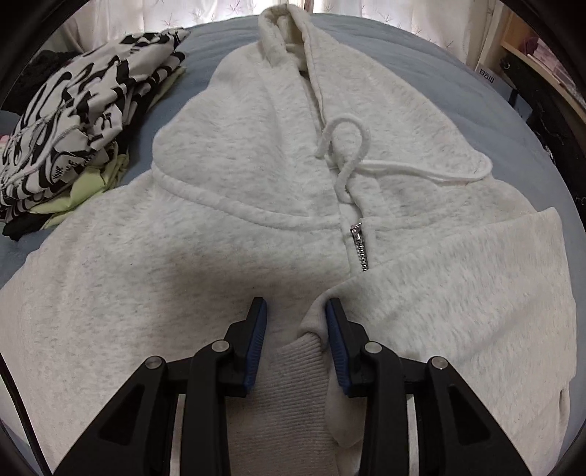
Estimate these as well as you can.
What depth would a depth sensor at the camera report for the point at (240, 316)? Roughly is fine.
Around 102 mm

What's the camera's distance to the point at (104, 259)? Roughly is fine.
Around 104 mm

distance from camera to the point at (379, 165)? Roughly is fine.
Around 132 mm

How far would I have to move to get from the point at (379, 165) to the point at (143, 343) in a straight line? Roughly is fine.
Around 173 mm

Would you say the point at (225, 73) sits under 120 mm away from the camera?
No

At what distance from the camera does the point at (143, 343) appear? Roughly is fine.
Around 93 mm

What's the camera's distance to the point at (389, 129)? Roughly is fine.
Around 150 mm

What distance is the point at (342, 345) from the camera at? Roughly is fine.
Around 79 mm

